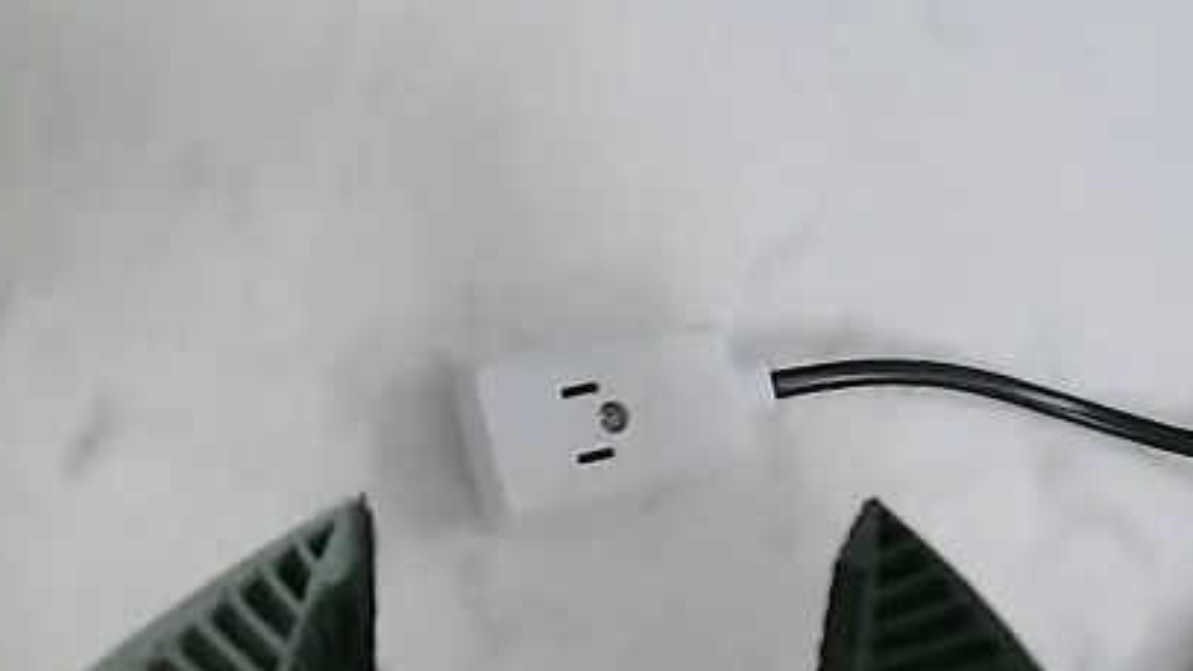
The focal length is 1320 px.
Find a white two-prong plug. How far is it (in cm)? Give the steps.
Pixel: (617, 420)
Endpoints: (466, 447), (739, 388)
Apparent size = √((739 - 466)² + (447 - 388)²) = 279 px
Actual size ≈ 5.5 cm
Distance from the camera = focal length × actual size / apparent size = 1320 × 5.5 / 279 = 26.0 cm
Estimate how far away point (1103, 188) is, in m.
0.290
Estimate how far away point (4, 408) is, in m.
0.249
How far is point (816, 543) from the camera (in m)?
0.264
